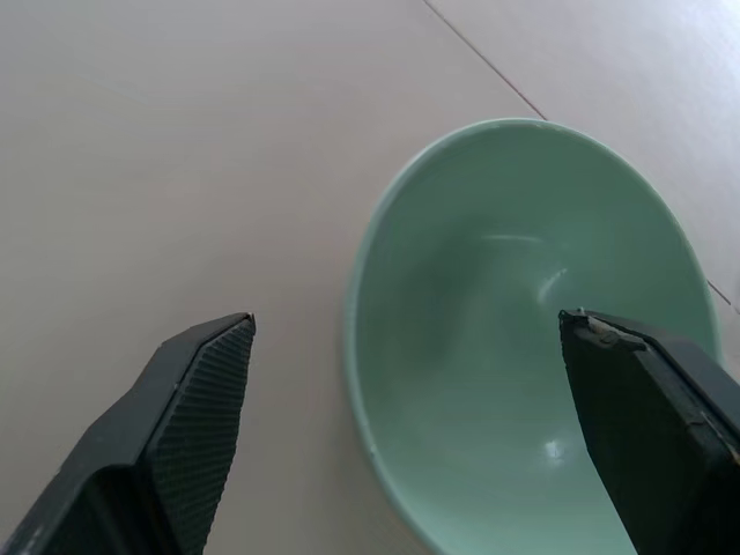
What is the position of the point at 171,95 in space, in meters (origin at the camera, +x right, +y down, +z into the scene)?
(-0.070, -0.066, 0.164)

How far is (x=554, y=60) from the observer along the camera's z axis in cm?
24.9

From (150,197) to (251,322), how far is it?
0.081 metres

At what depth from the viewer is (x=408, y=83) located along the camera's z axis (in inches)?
8.14

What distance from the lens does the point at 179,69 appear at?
0.167 m

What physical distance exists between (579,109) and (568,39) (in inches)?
1.70

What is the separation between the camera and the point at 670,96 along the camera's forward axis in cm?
28.2

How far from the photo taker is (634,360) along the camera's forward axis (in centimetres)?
7.1

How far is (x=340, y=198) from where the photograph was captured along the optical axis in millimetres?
179

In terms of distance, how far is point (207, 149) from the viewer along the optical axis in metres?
0.165

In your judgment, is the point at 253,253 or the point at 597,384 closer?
the point at 597,384

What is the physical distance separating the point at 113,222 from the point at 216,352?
0.313 ft

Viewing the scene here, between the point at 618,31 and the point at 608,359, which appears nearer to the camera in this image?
the point at 608,359

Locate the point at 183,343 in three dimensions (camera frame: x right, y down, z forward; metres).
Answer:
(-0.031, 0.011, 0.078)

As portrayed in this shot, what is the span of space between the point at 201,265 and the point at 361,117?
0.298 ft

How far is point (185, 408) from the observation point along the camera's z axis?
6.5cm

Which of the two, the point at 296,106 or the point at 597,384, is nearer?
the point at 597,384

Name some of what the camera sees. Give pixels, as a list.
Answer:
- small mint-green matte bowl (510,334)
